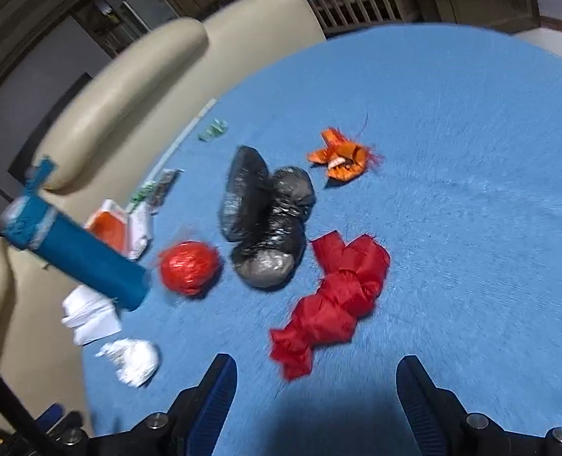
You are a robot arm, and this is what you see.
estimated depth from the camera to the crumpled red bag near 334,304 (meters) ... 0.20
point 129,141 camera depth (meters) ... 0.64
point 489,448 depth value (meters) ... 0.05
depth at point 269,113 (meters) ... 0.50
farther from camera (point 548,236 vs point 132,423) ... point 132,423
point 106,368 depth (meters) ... 0.35
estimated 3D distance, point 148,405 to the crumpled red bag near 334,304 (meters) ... 0.24
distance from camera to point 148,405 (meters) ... 0.27
